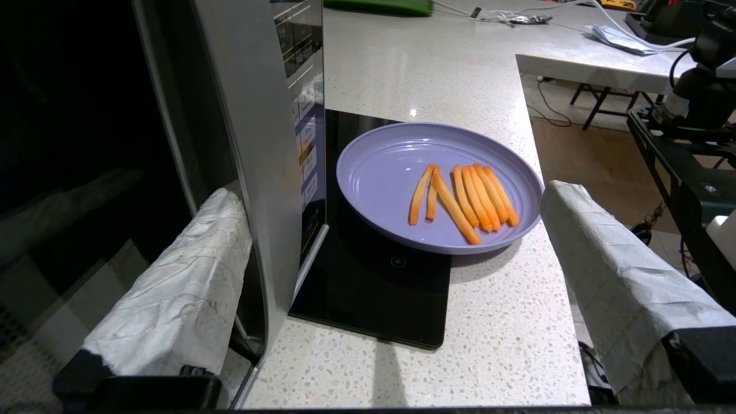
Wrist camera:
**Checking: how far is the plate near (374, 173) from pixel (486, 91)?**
12.0 inches

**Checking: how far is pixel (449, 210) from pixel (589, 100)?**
93.6 inches

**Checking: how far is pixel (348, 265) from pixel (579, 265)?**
8.8 inches

